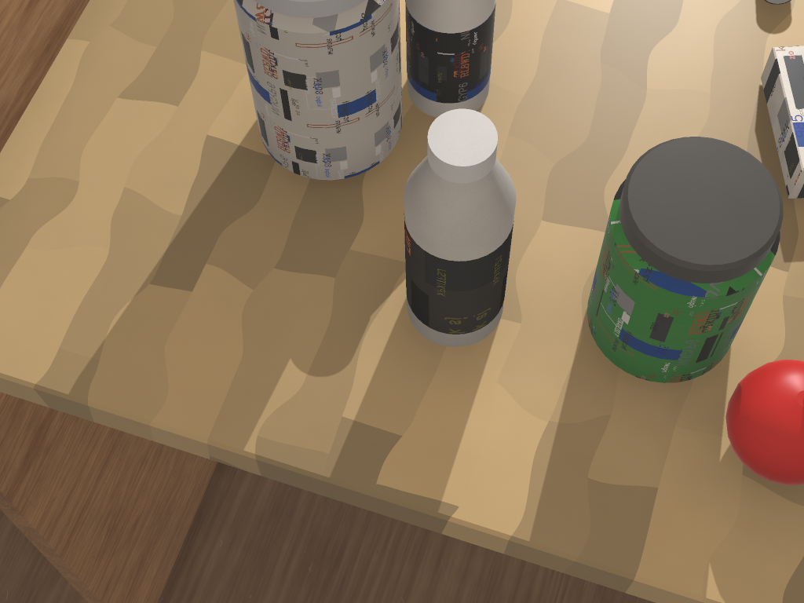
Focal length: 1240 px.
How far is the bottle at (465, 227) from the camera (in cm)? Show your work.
True span ≈ 5.0 cm
Edge pixels: (404, 227), (512, 227)
Span in pixels = 512 - 404 = 108 px
Distance = focal length * true span / span in pixels = 1240 * 5.0 / 108 = 57.4 cm
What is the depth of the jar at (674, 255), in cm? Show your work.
True span ≈ 7.5 cm
Edge pixels: (607, 222), (755, 295)
Span in pixels = sqrt((755 - 607)^2 + (295 - 222)^2) = 165 px
Distance = focal length * true span / span in pixels = 1240 * 7.5 / 165 = 56.4 cm
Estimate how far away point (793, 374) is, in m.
0.58
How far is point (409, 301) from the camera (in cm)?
64.3
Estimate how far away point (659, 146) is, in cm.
56.6
